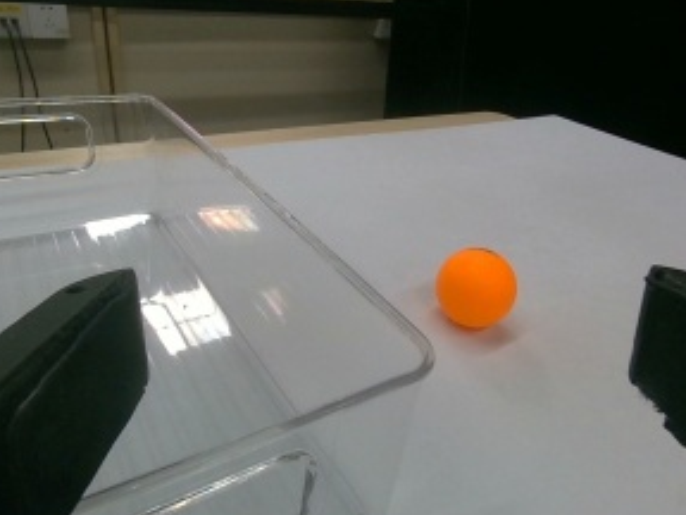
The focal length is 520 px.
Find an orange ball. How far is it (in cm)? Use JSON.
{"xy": [477, 282], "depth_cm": 24.7}
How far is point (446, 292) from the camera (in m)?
0.254
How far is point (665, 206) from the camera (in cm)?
45.0
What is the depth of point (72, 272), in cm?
27.5
